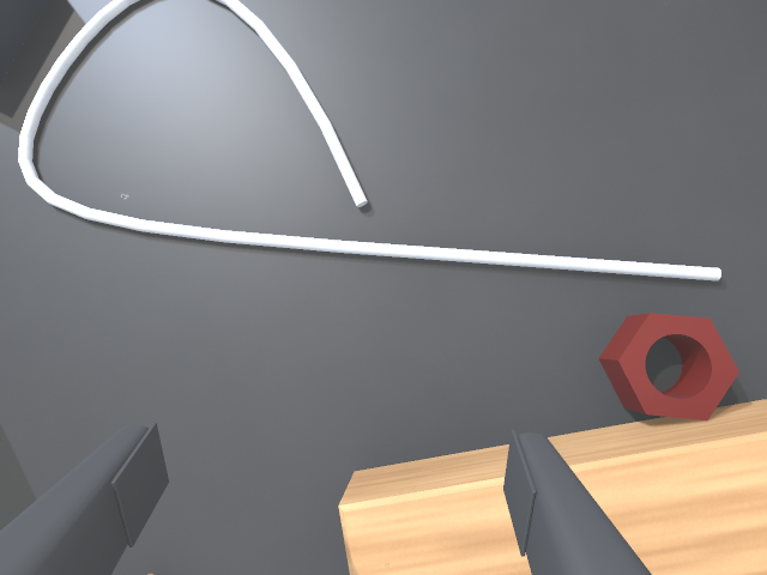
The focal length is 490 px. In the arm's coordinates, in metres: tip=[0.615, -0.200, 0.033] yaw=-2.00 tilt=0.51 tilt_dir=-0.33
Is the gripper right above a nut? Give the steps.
Nut: at (694, 379)
Where the gripper would land: (373, 401)
Gap right in the image ≈ 0.107 m
Gap up in the image ≈ 0.012 m
Image right, in the arm's axes = (cos(yaw), sin(yaw)) = (cos(-2.00), sin(-2.00)) = (-0.416, -0.909)
Image up, in the arm's axes = (-sin(yaw), cos(yaw)) = (0.909, -0.416)
Move = gap right × image right + gap up × image up = 0.107 × (-0.416, -0.909) + 0.012 × (0.909, -0.416) = (-0.034, -0.102) m
New position = tip + move = (0.615, -0.200) + (-0.034, -0.102) = (0.581, -0.302) m
Distance to move = √((-0.034)² + (-0.102)²) = 0.108 m
Lined up (within 0.02 m)? 0.108 ≥ 0.02, so no
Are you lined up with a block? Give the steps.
Block: at (632, 471)
Where the gripper would land: (373, 401)
Gap right in the image ≈ 0.073 m
Gap up in the image ≈ -0.011 m
Image right, in the arm's axes = (cos(yaw), sin(yaw)) = (cos(-2.00), sin(-2.00)) = (-0.416, -0.909)
Image up, in the arm's axes = (-sin(yaw), cos(yaw)) = (0.909, -0.416)
Move = gap right × image right + gap up × image up = 0.073 × (-0.416, -0.909) + (-0.011) × (0.909, -0.416) = (-0.040, -0.062) m
New position = tip + move = (0.615, -0.200) + (-0.040, -0.062) = (0.575, -0.262) m
Distance to move = √((-0.040)² + (-0.062)²) = 0.074 m
Lined up (within 0.02 m)? 0.074 ≥ 0.02, so no
